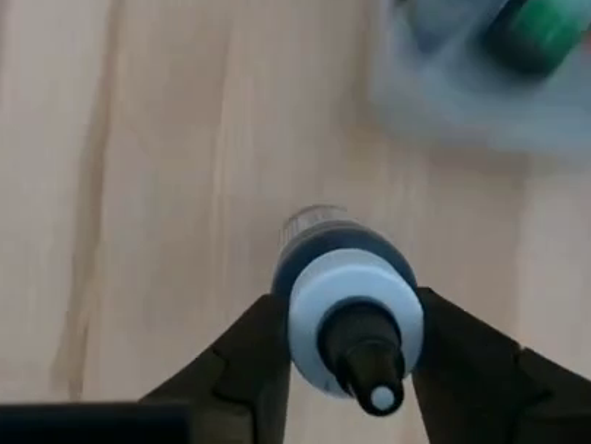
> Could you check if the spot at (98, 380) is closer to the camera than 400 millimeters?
Yes
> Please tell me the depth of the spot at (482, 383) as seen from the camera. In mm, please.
Its depth is about 67 millimeters.
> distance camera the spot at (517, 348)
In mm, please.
The spot at (517, 348) sits about 74 millimeters away.
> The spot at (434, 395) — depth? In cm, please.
It's about 8.4 centimeters away.
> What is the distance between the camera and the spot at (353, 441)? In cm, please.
20.2 centimeters, roughly.
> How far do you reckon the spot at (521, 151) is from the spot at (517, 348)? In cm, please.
About 15.5 centimeters apart.
